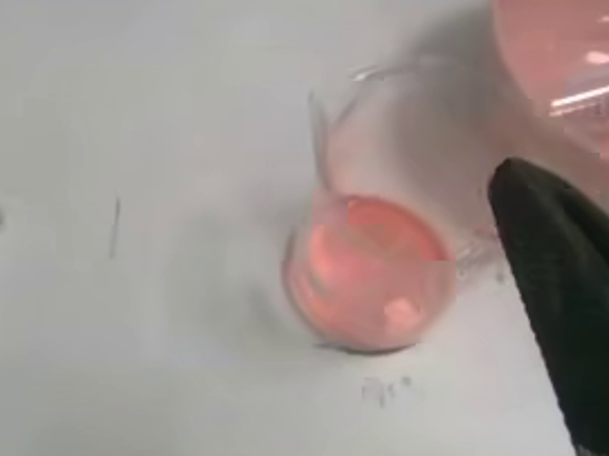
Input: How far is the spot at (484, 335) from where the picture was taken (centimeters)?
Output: 33.8
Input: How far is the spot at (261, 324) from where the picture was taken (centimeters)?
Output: 32.7
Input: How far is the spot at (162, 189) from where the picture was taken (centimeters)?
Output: 34.8
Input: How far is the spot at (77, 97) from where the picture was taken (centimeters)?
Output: 36.4
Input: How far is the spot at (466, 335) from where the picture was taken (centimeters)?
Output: 33.7
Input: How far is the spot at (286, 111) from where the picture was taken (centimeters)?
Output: 37.6
